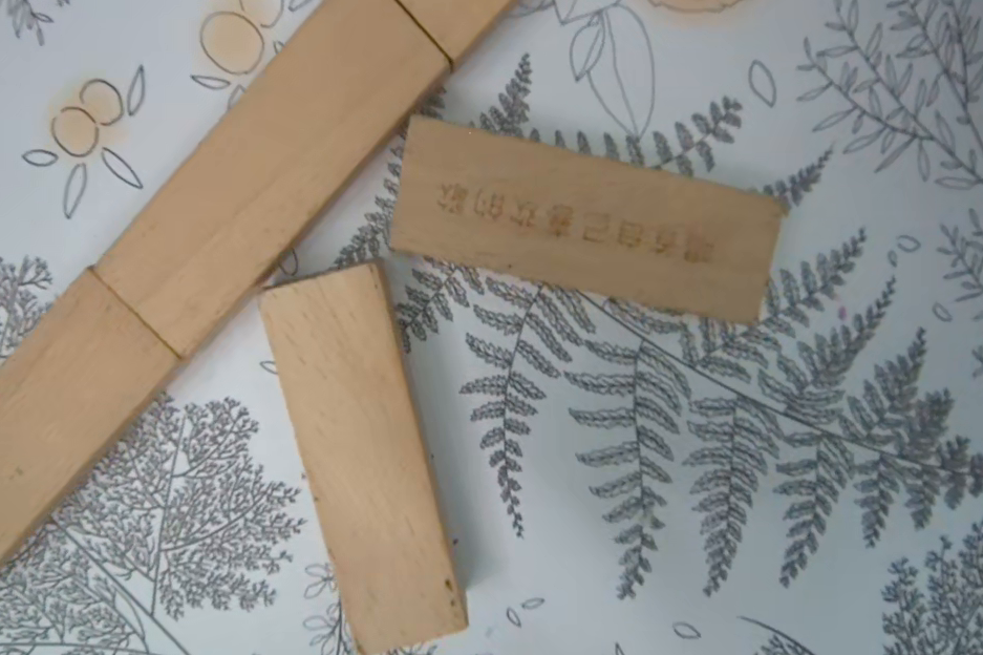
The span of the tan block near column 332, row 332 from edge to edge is 1.0 inches.
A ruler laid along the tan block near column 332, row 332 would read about 2.9 inches.
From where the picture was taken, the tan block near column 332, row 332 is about 5.5 inches away.
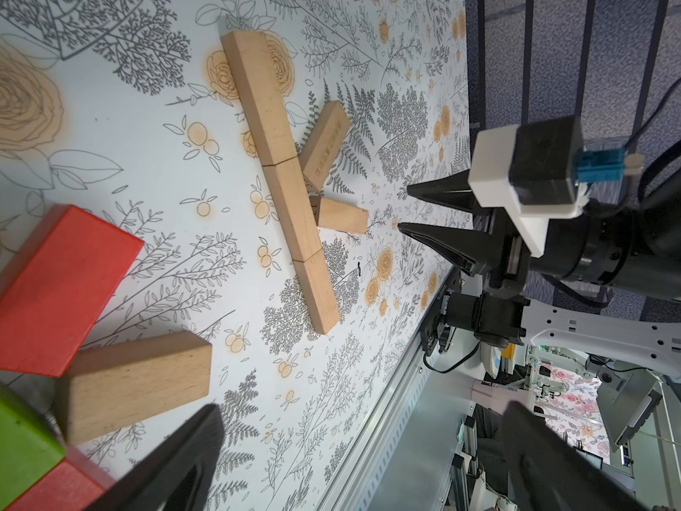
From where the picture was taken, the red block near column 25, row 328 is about 4.1 inches away.
